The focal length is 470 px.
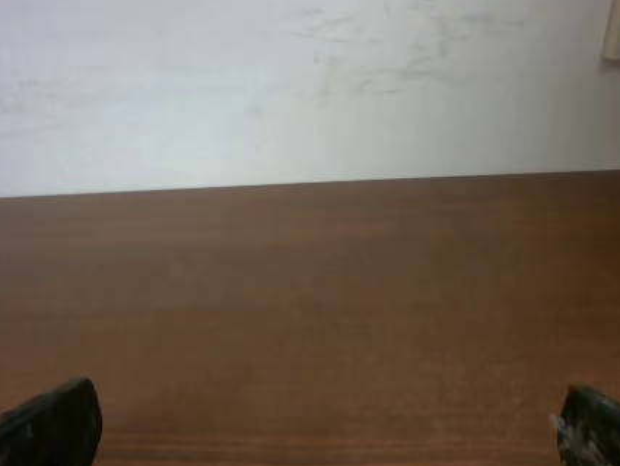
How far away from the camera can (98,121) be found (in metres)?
0.61

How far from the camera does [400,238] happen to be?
19.32 inches

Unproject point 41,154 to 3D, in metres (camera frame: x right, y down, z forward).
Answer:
(-0.349, -0.103, 0.631)

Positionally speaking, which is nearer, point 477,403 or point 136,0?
point 477,403

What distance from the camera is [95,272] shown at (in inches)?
18.82

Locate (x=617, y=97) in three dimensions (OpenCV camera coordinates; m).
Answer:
(0.380, -0.167, 0.562)

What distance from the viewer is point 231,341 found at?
14.67 inches

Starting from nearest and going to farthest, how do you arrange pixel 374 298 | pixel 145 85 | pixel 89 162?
pixel 374 298 → pixel 145 85 → pixel 89 162

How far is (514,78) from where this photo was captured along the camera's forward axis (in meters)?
0.56

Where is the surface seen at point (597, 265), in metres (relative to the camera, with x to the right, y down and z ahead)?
(0.265, 0.030, 0.422)

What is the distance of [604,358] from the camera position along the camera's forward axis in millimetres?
323

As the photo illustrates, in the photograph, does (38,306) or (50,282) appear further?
(50,282)

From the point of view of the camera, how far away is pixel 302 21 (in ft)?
1.76

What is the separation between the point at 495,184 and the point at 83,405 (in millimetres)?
575

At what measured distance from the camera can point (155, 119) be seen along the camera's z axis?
0.60 metres

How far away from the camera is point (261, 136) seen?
1.990ft

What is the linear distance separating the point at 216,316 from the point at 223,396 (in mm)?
90

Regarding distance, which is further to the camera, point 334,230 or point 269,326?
point 334,230

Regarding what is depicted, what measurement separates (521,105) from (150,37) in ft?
1.48

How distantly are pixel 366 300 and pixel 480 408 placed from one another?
0.439 feet

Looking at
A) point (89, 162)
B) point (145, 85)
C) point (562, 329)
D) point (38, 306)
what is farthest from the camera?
point (89, 162)

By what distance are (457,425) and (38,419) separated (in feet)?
0.87

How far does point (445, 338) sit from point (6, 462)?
325 mm
